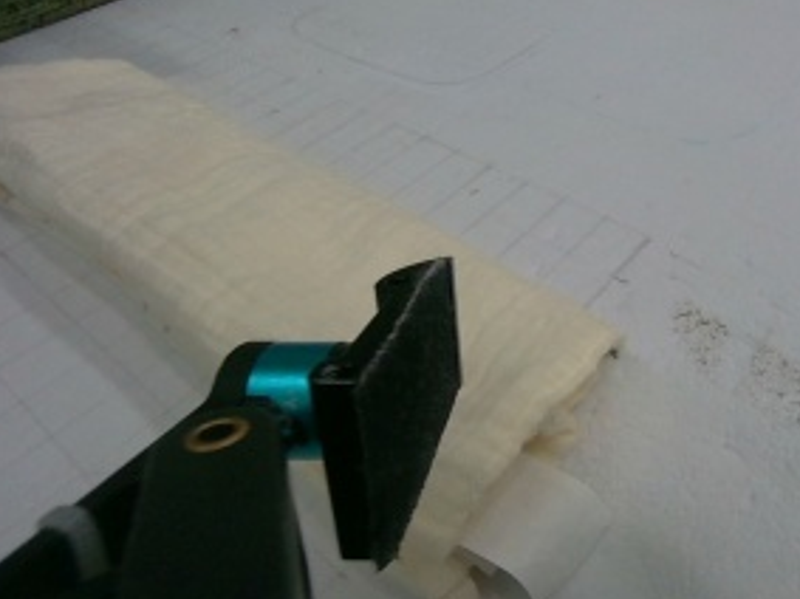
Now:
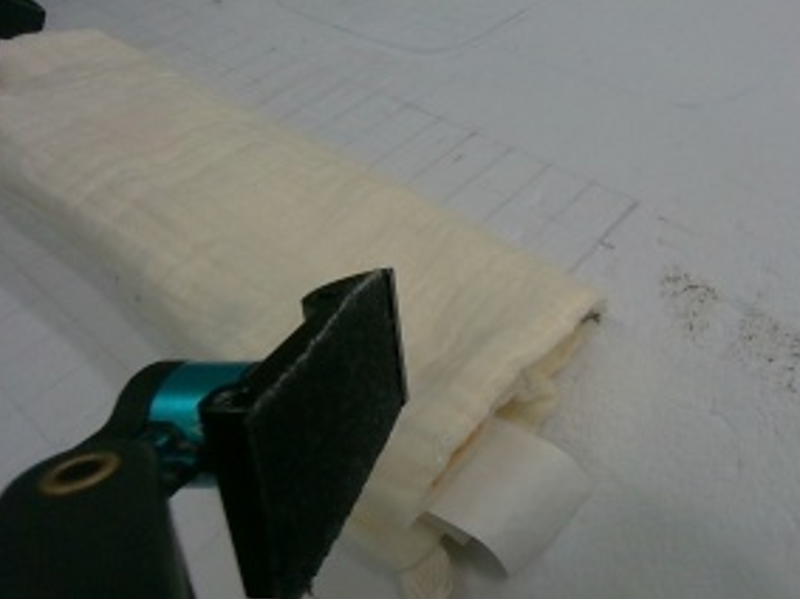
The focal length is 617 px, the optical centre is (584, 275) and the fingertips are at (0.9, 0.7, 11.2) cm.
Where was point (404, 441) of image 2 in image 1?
[442, 479]
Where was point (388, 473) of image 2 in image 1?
[429, 509]
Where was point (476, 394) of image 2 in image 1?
[509, 432]
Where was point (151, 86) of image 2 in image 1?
[177, 116]
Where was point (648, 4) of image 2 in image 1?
[656, 39]
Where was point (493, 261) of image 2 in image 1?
[515, 298]
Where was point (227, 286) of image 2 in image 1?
[261, 321]
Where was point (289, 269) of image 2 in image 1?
[319, 305]
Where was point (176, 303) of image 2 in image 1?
[212, 337]
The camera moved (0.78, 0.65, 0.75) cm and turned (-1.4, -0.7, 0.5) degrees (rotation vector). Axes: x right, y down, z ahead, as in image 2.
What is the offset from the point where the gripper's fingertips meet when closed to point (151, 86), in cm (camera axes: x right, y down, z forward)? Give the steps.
Same point in image 1: (177, 116)
Lens distortion: small
Corrected for the turn = (177, 116) rotated by (1.4, 0.7, -0.5) degrees = (184, 105)
Parallax in x = 184 − 151 = 33 px
Pixels from centre = 184 − 584 = -400 px
Depth = (focal length × move right − pixels from centre × move ahead) / parallax = (617 × 0.78 − (-400) × 0.75) / 33 = (481.26 − (-300)) / 33 = 781.26 / 33 = 23.7 cm
Right of the camera ≈ -16.8 cm
Down from the camera ≈ -7.4 cm
From the fingertips = (right, down, depth) − fingertips = (-16.8, -7.4, 23.7) − (0.9, 0.7, 11.2) = (-17.7, -8.1, 12.5) cm
Between the fingers? no
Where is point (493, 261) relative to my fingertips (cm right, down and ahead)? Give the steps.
Same point in image 1: (515, 298)
Lens distortion: small
Corrected for the turn = (515, 298) rotated by (1.4, 0.7, -0.5) degrees = (523, 283)
Parallax in x = 523 − 493 = 30 px
Pixels from centre = 523 − 584 = -61 px
Depth = (focal length × move right − pixels from centre × move ahead) / parallax = (617 × 0.78 − (-61) × 0.75) / 30 = (481.26 − (-45.75)) / 30 = 527.01 / 30 = 17.6 cm
Right of the camera = (x − centre x) × depth / focal length = (493 − 584) × 17.6 / 617 = -2.6 cm
Down from the camera = (y − centre y) × depth / focal length = (261 − 275) × 17.6 / 617 = -0.4 cm
From the fingertips = (right, down, depth) − fingertips = (-2.6, -0.4, 17.6) − (0.9, 0.7, 11.2) = (-3.5, -1.1, 6.4) cm
Between the fingers? no
